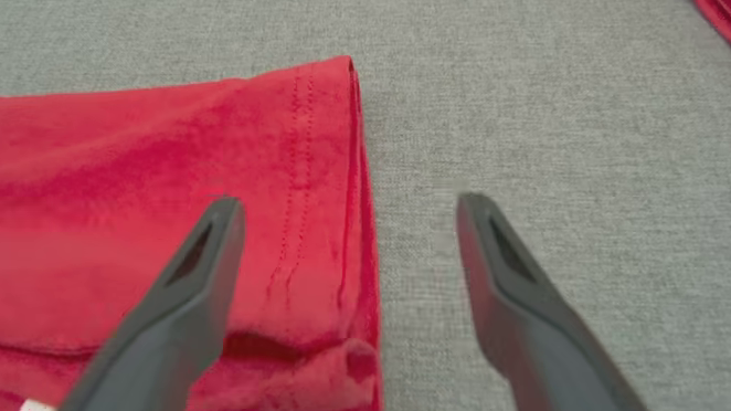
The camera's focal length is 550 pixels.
Distance of point x=171, y=222 from camera < 9 centimeters? Return a boolean.
false
Distance of point x=382, y=105 from camera < 40 centimeters? Return a boolean.
true
Distance of point x=29, y=240 from camera < 30 centimeters? Return a boolean.
true
Distance of point x=219, y=396 from camera < 20 centimeters? Return a boolean.
true
Distance of point x=335, y=54 from camera < 36 centimeters? Return a boolean.
true
